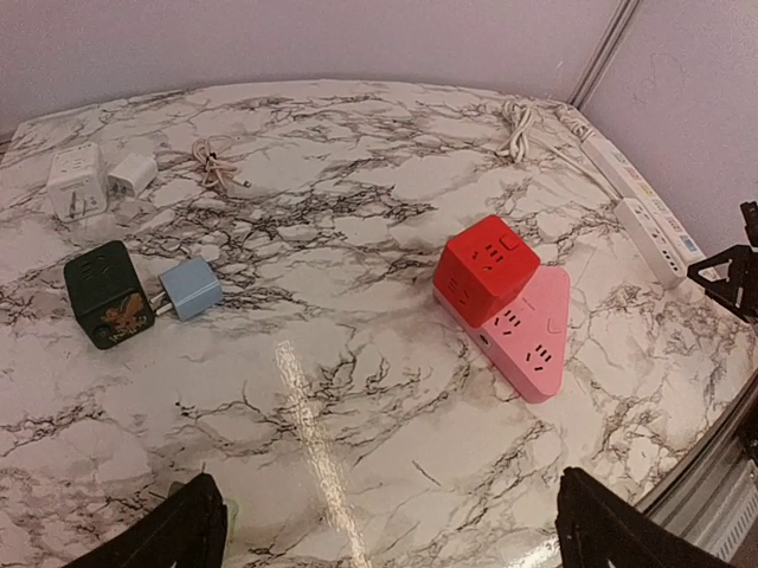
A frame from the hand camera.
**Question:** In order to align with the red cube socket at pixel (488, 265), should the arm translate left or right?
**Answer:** To reach the red cube socket at pixel (488, 265), the hand has to go right.

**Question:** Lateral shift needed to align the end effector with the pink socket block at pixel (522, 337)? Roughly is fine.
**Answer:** The lateral move that lines the hand up with the pink socket block at pixel (522, 337) is 12 centimeters to the right.

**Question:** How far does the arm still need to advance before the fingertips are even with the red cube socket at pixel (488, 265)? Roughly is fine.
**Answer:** Moving straight along its axis, the tool tip reaches the level of the red cube socket at pixel (488, 265) after 22 centimeters.

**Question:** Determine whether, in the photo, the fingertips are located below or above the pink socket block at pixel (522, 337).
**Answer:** The fingertips appear below the pink socket block at pixel (522, 337) in the photo.

